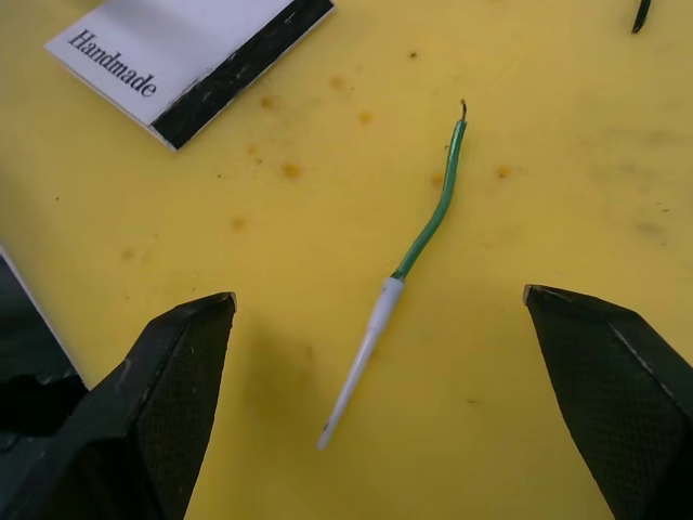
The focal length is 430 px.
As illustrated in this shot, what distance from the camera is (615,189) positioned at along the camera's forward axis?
0.120m

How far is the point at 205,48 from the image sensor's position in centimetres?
14.8

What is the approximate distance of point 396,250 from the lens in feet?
0.389

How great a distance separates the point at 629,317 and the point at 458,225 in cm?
5.3

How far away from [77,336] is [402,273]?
0.093 meters

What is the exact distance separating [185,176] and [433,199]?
7.9 cm

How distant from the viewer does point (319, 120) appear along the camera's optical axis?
0.140 metres

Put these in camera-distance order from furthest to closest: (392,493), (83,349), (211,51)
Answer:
(211,51), (83,349), (392,493)

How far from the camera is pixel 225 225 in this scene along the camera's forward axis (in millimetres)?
128

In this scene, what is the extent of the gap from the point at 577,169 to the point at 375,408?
3.57 inches

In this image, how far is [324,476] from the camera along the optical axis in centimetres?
9.8

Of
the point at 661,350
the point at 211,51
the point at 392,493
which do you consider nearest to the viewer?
the point at 661,350

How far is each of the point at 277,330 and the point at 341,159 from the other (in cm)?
5.7

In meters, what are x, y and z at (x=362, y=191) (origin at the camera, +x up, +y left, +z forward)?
(0.020, -0.005, 0.128)

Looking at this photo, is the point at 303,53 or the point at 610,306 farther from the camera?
the point at 303,53

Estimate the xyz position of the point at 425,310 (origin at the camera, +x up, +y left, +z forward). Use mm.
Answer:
(-13, -21, 111)

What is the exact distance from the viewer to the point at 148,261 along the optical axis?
12.5 centimetres

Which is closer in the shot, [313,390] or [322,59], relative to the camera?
[313,390]

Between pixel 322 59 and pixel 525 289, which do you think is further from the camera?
pixel 322 59

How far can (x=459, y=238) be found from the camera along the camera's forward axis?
0.118m

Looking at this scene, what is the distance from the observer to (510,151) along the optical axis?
0.421ft

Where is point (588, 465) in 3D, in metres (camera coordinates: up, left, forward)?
(-0.038, -0.045, 0.076)

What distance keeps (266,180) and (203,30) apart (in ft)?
0.220
